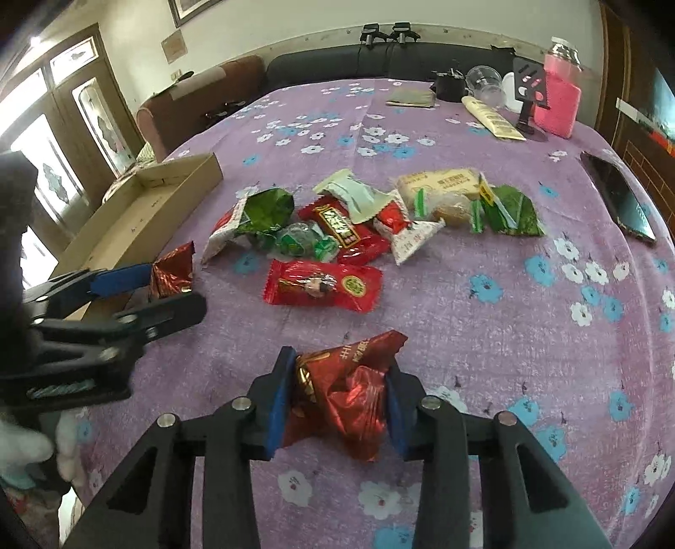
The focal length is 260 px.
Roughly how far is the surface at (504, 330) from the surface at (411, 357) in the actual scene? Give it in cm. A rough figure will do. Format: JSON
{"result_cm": 6}
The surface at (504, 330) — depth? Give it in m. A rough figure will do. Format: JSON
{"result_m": 0.12}
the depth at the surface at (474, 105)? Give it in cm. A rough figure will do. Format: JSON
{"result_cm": 28}
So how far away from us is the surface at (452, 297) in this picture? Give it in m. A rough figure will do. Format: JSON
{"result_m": 0.14}
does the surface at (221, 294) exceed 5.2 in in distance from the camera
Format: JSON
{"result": true}
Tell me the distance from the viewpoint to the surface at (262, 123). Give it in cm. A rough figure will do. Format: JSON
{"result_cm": 39}
